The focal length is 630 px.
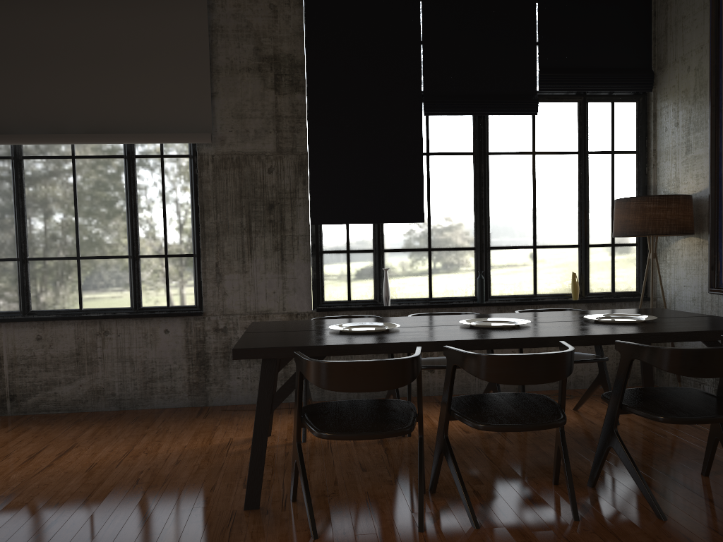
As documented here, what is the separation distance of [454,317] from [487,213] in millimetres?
1996

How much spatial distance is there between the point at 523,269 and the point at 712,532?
390 cm

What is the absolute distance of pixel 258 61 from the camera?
21.2 ft

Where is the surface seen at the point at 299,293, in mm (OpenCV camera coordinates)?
(-655, 22, 6640)

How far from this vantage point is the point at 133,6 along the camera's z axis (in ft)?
20.6

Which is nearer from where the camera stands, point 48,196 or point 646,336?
point 646,336

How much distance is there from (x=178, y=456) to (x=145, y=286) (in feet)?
7.47

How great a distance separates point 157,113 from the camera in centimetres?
636

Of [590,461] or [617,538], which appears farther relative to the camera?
[590,461]

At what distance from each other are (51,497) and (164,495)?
745 mm

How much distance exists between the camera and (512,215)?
6.93m

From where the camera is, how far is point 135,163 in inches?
256

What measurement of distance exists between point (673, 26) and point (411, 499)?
5.67 m

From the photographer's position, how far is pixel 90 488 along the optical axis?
4280 mm

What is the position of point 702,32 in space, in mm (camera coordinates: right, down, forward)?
(3322, -2515, 6090)

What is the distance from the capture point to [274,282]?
6.61 meters

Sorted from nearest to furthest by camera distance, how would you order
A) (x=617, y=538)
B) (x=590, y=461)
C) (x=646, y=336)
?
(x=617, y=538) → (x=646, y=336) → (x=590, y=461)

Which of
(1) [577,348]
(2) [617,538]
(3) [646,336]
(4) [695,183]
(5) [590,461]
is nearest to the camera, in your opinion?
(2) [617,538]

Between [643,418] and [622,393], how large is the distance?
2199mm

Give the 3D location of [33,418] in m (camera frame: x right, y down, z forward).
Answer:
(-3.29, 1.28, 6.29)

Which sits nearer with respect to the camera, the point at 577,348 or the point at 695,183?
the point at 695,183

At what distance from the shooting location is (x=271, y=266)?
659 cm

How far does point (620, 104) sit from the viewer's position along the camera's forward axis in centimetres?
698
